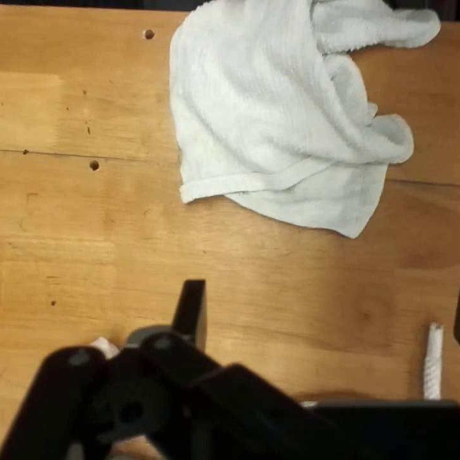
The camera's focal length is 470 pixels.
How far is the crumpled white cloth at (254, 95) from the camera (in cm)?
41.2
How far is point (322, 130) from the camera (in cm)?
38.9
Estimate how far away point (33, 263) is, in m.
0.443
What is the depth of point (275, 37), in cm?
37.9
